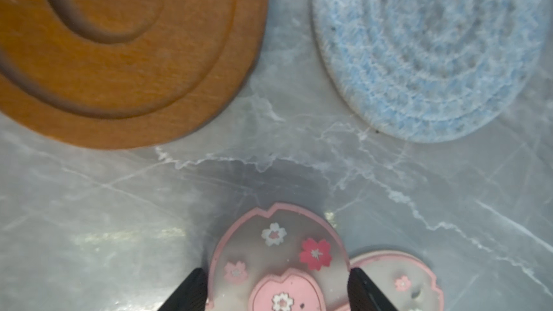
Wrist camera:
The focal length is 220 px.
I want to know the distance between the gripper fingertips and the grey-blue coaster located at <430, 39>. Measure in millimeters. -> ~116 mm
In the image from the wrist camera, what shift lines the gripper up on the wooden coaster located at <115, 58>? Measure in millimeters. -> left 56 mm, up 82 mm
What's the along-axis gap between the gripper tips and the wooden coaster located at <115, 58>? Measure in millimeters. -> ~22 mm
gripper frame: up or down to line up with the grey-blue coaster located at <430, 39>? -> up
